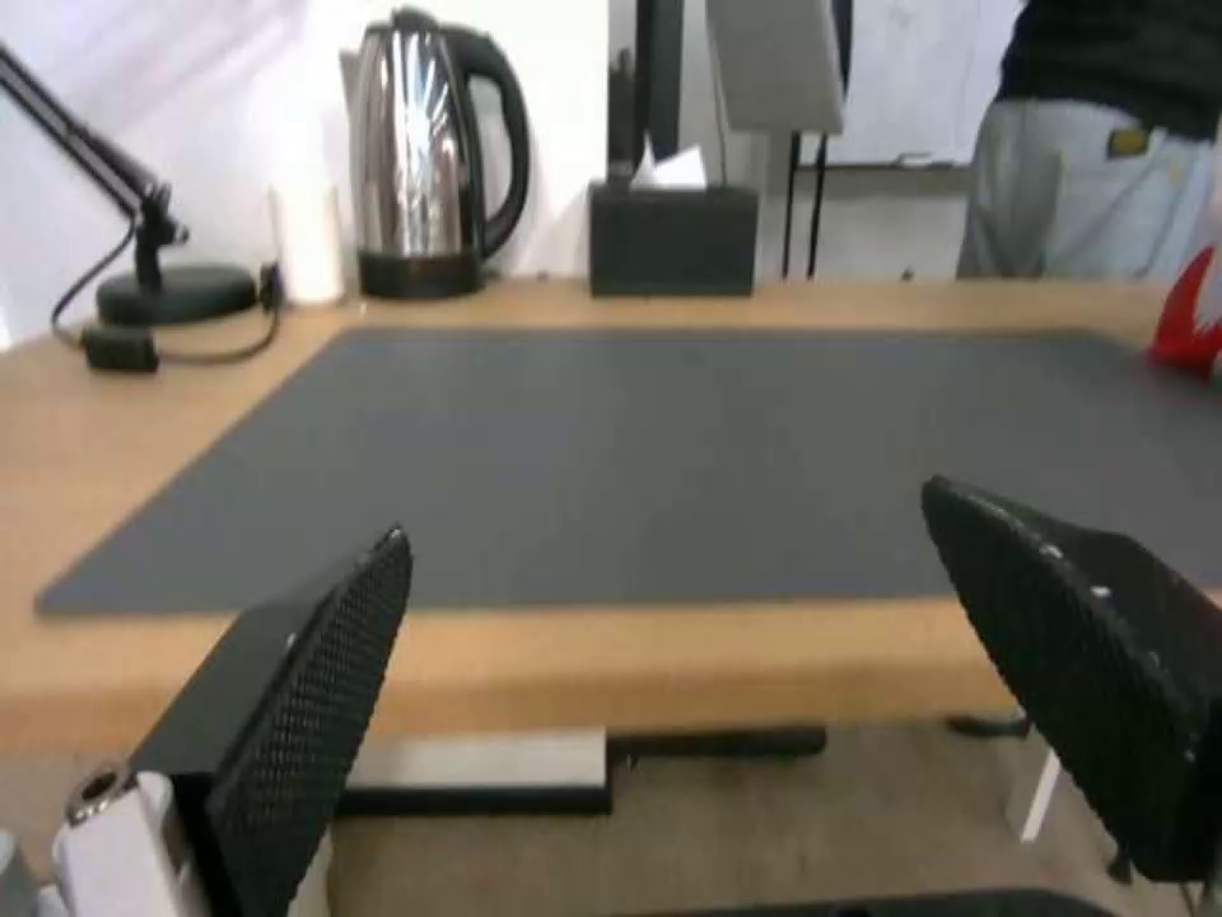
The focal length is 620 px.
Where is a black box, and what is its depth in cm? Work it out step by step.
Location: (660, 240)
Endpoints: (589, 239), (755, 239)
Apparent size = 755 - 589 = 166 px
Actual size ~ 19.8 cm
Depth = focal length * actual size / apparent size = 620 * 19.8 / 166 = 74.0 cm
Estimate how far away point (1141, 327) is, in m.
0.667
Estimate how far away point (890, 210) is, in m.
2.871
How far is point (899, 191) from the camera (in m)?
2.838
